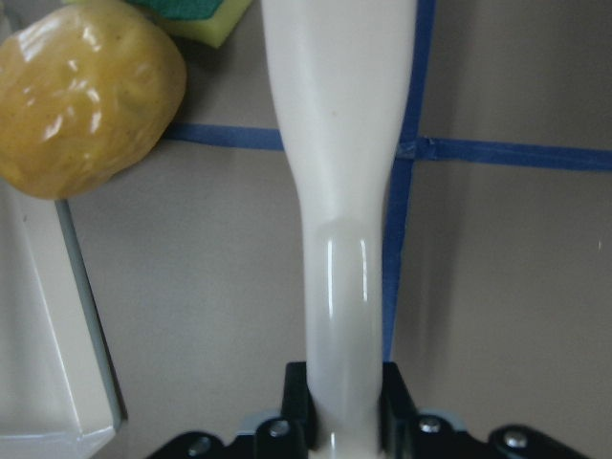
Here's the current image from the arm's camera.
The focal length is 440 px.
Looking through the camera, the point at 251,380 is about 0.233 metres away.
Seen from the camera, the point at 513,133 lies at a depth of 0.202 metres.
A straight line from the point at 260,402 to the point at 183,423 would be 0.045 metres long.
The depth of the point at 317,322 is 0.121 metres.
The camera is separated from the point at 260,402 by 0.234 metres.
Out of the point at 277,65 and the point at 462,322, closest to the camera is the point at 277,65.
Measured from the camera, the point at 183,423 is 0.240 metres away.
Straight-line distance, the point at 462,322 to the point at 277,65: 0.161 metres.
